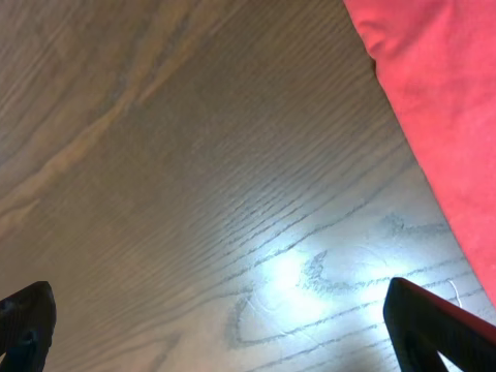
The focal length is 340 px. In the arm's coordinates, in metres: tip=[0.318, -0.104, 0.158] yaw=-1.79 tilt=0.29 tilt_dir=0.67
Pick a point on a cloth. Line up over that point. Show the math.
Cloth: at (460, 52)
Going straight down, the gripper lands at: (270, 177)
Error right in the image ~ 0.111 m
Error up in the image ~ 0.085 m
Image right, in the arm's axes = (cos(yaw), sin(yaw)) = (cos(-1.79), sin(-1.79)) = (-0.217, -0.976)
Image up, in the arm's axes = (-sin(yaw), cos(yaw)) = (0.976, -0.217)
Move = error right * image right + error up * image up = 0.111 * (-0.217, -0.976) + 0.085 * (0.976, -0.217) = (0.059, -0.127) m
New position = tip + move = (0.318, -0.104) + (0.059, -0.127) = (0.377, -0.231) m
Length of the move = sqrt(0.059**2 + (-0.127)**2) = 0.140 m
Already lined up (within 0.02 m)? 0.140 >= 0.02, so no
